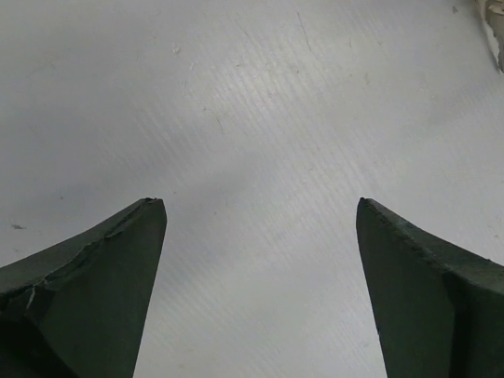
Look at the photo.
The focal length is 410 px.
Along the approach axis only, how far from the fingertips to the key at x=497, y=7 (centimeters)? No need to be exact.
Approx. 18 cm.

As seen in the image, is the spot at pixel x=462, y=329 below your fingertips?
Yes.

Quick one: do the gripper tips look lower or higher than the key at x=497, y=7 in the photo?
The gripper tips are lower in the photo.

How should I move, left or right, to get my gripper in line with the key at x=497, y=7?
It's right for the key at x=497, y=7.

